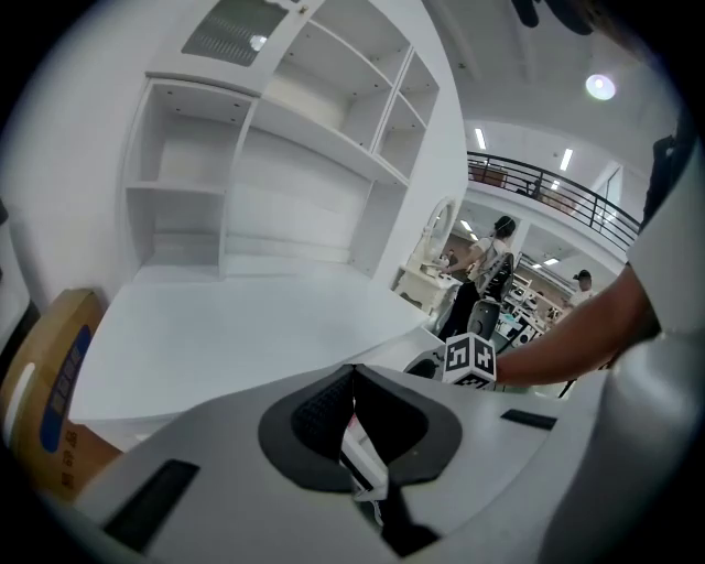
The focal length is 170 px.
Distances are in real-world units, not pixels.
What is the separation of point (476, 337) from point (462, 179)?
2.293 metres

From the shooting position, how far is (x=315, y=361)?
0.989 feet

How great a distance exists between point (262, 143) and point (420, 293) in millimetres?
1519

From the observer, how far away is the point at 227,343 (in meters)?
0.261

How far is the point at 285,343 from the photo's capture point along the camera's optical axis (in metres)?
0.318

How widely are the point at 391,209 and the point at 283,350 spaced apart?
793 millimetres

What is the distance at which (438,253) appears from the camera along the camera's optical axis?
6.751 feet

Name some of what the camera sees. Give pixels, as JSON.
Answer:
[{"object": "thin packet", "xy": [360, 456]}]

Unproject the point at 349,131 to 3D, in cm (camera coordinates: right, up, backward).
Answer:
(-0.7, 65.3, -56.7)

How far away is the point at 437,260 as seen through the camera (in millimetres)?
2024

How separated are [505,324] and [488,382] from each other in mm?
4479

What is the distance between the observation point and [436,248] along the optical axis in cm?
198.8

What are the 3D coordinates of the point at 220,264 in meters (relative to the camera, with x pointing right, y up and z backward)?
(-0.369, 0.053, -0.401)

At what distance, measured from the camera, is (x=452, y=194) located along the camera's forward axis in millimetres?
1628

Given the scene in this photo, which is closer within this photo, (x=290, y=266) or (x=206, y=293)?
(x=206, y=293)

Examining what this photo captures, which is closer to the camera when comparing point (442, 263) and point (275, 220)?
point (275, 220)

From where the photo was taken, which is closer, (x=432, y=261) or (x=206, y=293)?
(x=206, y=293)

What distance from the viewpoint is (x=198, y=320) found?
273mm
